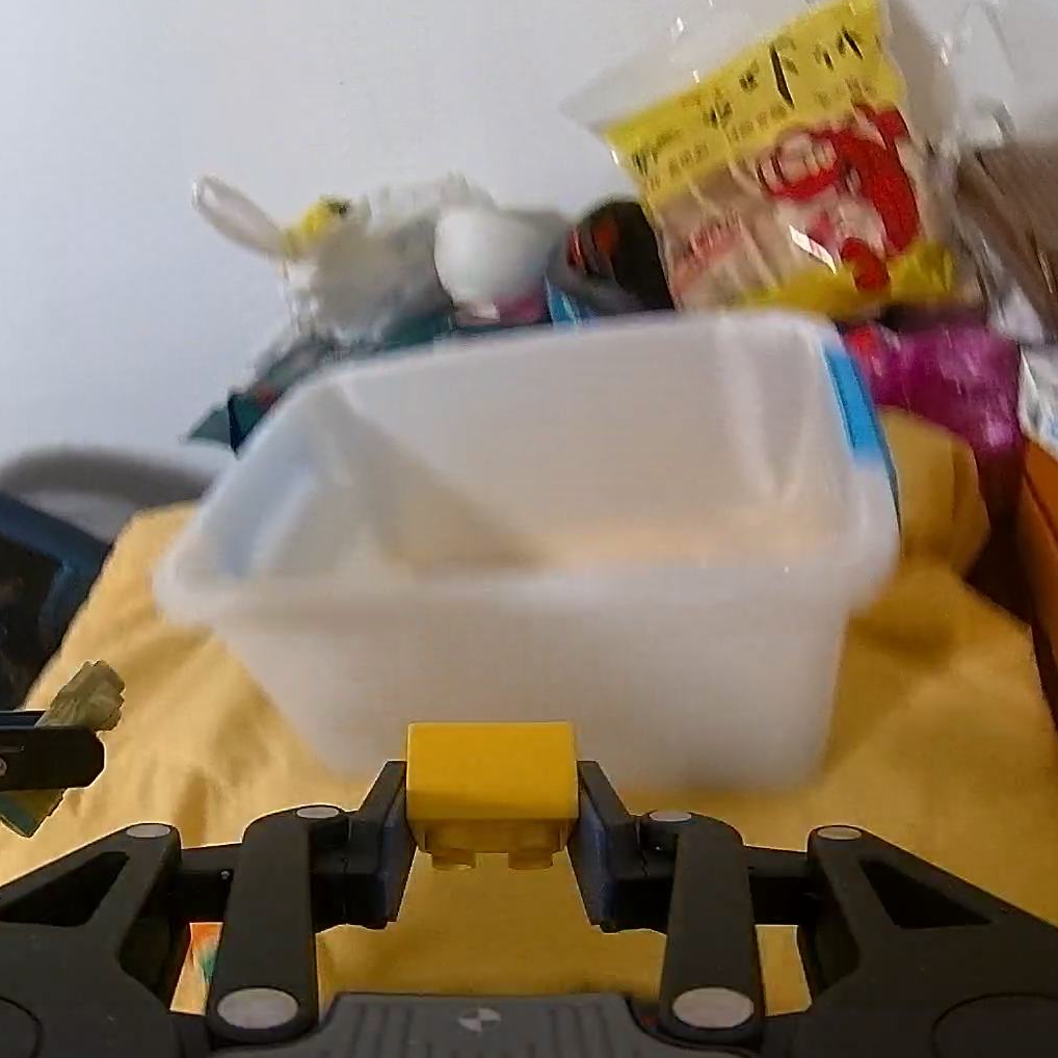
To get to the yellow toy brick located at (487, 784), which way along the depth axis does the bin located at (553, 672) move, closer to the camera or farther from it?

closer

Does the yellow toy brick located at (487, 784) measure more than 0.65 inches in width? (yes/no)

yes

